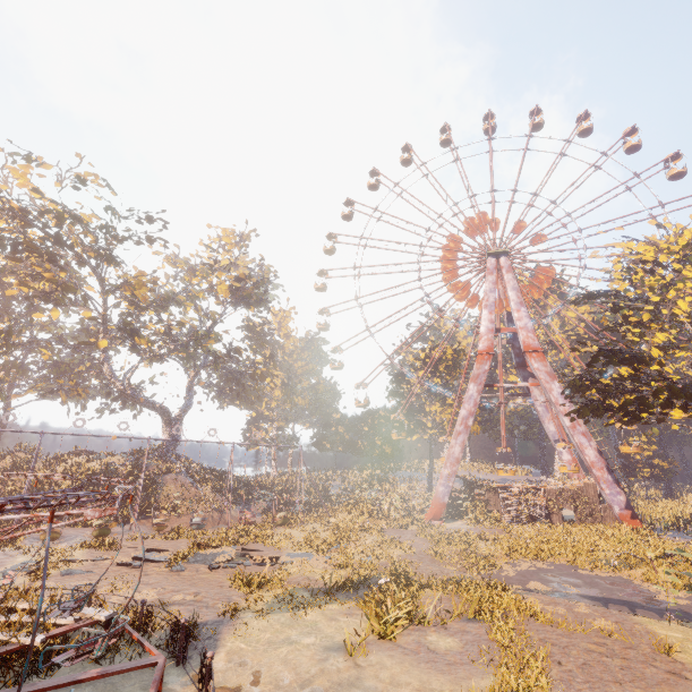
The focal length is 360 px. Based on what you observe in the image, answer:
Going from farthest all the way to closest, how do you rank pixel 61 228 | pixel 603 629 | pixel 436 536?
pixel 61 228
pixel 436 536
pixel 603 629

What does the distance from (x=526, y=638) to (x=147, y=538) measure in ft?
69.9

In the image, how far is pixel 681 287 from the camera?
20.5m

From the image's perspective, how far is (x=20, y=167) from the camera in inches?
960

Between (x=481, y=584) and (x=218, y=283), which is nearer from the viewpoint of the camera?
(x=481, y=584)

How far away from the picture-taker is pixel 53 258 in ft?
93.0

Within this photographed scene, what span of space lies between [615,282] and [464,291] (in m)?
18.2

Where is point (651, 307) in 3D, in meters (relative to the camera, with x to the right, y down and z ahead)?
(19.07, -2.36, 22.40)

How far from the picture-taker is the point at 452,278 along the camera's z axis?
143 ft

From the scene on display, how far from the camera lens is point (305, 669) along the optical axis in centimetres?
842

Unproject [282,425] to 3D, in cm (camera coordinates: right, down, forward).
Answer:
(-1176, 1488, 6742)

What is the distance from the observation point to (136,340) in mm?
31002

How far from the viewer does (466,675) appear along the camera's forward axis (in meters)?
8.35

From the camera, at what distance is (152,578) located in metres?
14.2

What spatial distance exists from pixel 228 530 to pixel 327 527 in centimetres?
719

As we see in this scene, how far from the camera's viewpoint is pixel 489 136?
48160 millimetres

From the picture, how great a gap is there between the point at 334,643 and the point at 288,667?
1574 millimetres

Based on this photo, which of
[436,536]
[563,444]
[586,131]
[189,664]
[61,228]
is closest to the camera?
[189,664]

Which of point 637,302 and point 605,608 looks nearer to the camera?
point 605,608

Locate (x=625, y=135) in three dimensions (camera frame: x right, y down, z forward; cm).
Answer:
(3250, -2438, 4207)

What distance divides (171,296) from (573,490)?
1702 inches

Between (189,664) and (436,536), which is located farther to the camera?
(436,536)

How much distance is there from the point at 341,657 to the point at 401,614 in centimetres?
224
